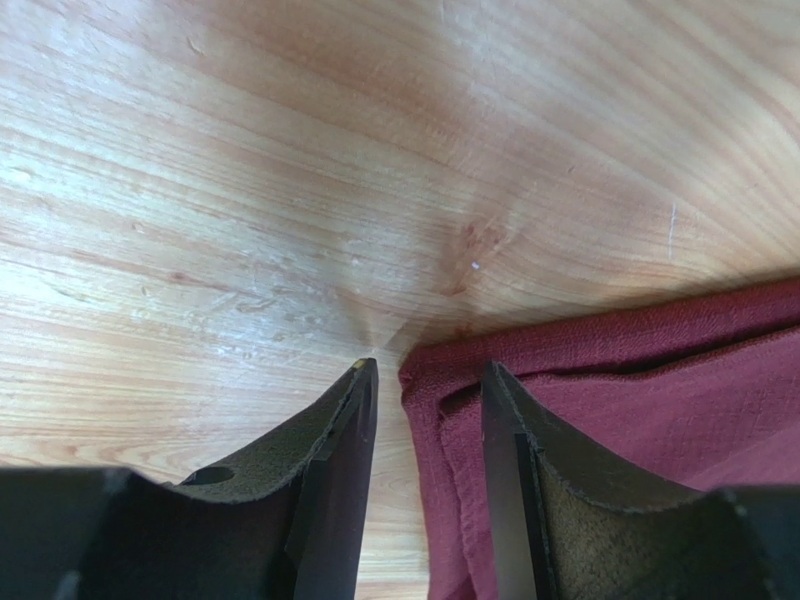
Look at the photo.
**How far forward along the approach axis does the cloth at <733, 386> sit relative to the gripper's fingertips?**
The cloth at <733, 386> is 2.3 centimeters ahead.

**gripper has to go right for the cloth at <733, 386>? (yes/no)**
yes

